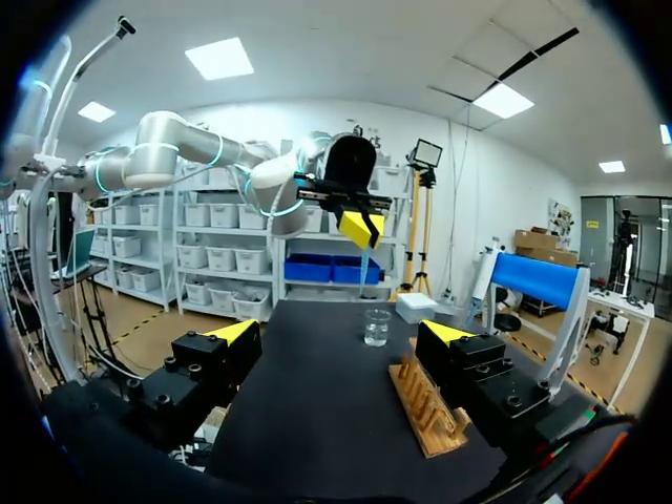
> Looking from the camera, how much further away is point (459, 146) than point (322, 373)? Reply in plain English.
How much farther point (459, 146) is than point (322, 373) from the camera: 210 centimeters.
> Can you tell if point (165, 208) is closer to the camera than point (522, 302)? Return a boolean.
true
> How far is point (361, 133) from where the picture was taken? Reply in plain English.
The range from the camera to point (361, 133) is 237 centimeters.
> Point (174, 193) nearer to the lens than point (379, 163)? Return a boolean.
true
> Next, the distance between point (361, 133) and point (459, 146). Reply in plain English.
Measured point to point, point (361, 133) and point (459, 146) are 138 centimeters apart.
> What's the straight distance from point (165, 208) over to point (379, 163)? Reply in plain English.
The distance from point (165, 208) to point (379, 163) is 259 centimeters.
